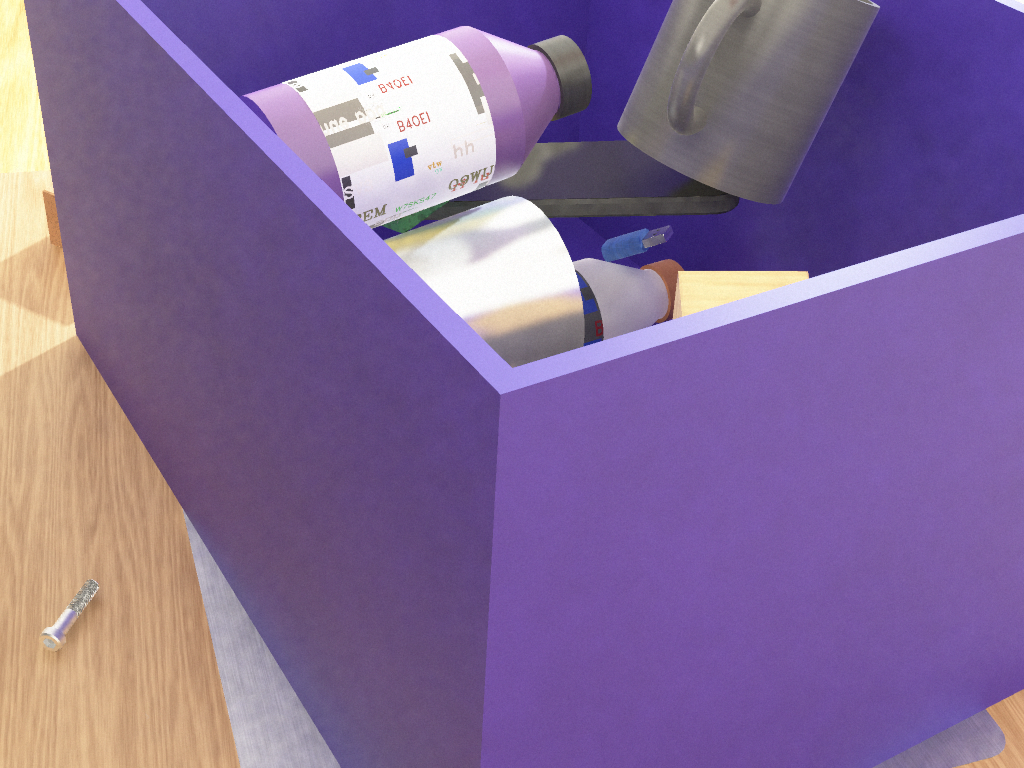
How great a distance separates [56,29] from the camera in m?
0.57

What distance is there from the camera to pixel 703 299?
1.492 ft

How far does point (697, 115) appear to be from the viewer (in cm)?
52.1

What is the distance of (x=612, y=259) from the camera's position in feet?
2.24

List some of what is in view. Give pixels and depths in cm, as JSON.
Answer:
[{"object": "bolt", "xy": [68, 617], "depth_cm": 53.4}, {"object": "bottle", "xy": [425, 117], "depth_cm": 48.6}]

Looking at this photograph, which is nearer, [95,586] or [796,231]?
[95,586]

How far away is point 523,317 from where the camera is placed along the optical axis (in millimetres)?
534

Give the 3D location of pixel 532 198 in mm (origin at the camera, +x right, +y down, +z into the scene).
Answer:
(9, -78, 587)

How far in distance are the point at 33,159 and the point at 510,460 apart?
2.51m

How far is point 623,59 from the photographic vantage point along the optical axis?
739mm

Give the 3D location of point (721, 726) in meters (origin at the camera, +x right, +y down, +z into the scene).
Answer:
(0.064, 0.105, 0.429)

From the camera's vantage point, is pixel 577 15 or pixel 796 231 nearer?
pixel 796 231

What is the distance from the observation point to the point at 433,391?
0.33 m

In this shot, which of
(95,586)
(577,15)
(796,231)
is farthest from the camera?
(577,15)

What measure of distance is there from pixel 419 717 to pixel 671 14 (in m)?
0.29

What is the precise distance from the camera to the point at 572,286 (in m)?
0.54

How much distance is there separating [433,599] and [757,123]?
0.816 feet

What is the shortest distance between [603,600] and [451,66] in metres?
0.22
